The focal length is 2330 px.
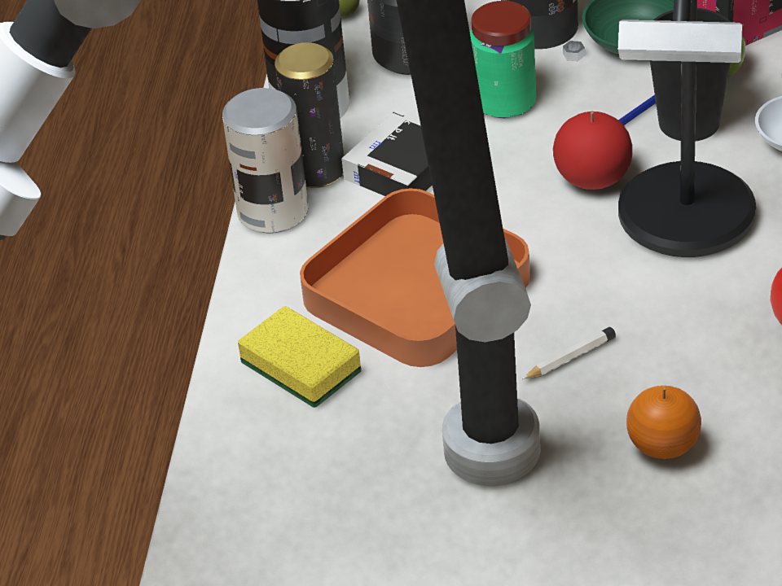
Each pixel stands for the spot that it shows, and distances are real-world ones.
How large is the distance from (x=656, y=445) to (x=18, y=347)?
1384 millimetres

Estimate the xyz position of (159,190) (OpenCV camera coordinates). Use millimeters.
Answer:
(-325, -144, 3268)

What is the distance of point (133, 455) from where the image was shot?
2.887 m

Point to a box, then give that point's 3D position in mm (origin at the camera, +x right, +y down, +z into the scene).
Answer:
(389, 158), at (-1, -124, 2153)

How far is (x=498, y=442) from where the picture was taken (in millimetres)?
1863

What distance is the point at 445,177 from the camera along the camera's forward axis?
1.678 metres

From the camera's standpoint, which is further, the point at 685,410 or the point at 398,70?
the point at 398,70

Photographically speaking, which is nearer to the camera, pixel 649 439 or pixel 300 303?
pixel 649 439

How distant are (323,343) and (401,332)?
0.077m

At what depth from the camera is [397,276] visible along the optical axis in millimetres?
2067

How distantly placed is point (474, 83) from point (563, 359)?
1.312 feet

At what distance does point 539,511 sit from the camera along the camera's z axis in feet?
6.077

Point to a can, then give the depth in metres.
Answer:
(265, 159), 2.065 metres

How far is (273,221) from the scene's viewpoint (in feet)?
6.932

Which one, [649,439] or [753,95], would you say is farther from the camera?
[753,95]

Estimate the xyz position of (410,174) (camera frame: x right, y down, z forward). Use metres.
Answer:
(0.018, -0.108, 2.133)

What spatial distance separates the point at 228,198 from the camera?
324.4 centimetres

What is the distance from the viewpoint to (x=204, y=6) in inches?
141.35

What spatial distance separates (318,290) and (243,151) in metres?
0.139
